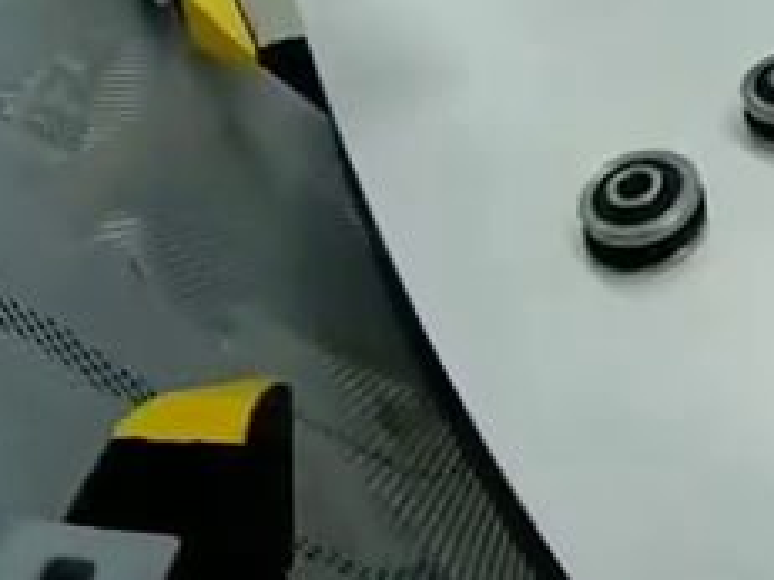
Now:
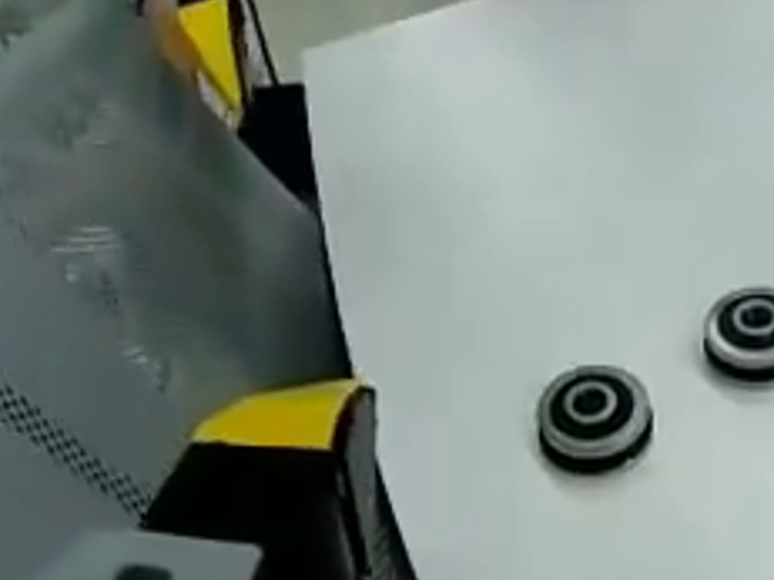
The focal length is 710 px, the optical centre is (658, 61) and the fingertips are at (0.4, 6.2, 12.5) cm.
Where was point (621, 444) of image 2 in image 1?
[671, 226]
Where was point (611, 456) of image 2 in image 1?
[661, 242]
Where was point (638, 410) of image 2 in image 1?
[687, 188]
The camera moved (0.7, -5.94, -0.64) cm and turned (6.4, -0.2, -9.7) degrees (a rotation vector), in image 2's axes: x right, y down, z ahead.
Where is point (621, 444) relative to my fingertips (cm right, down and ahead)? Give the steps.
Same point in image 1: (671, 226)
Lens distortion: too large to triangulate
Estimated depth ≈ 22.5 cm
Right of the camera ≈ -1.3 cm
Down from the camera ≈ 13.5 cm
Offset = (right, down, depth) - fingertips = (-1.3, 13.5, 22.5) - (0.4, 6.2, 12.5) = (-1.7, 7.3, 10.0) cm
Between the fingers? no
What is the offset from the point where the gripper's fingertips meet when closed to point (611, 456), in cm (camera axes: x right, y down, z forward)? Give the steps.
Same point in image 1: (661, 242)
Lens distortion: too large to triangulate
Estimated depth ≈ 22.5 cm
Right of the camera ≈ -1.7 cm
Down from the camera ≈ 14.1 cm
Offset = (right, down, depth) - fingertips = (-1.7, 14.1, 22.5) - (0.4, 6.2, 12.5) = (-2.1, 7.9, 10.0) cm
Between the fingers? no
